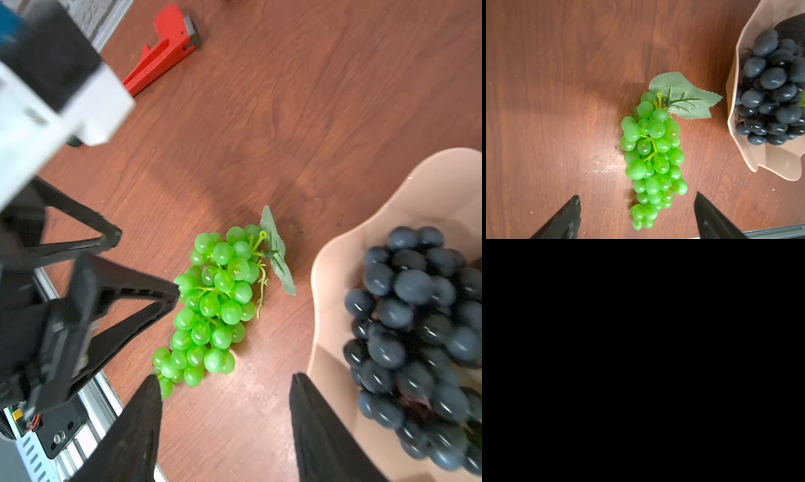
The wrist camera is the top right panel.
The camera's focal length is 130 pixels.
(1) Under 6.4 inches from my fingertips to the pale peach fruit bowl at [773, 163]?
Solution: no
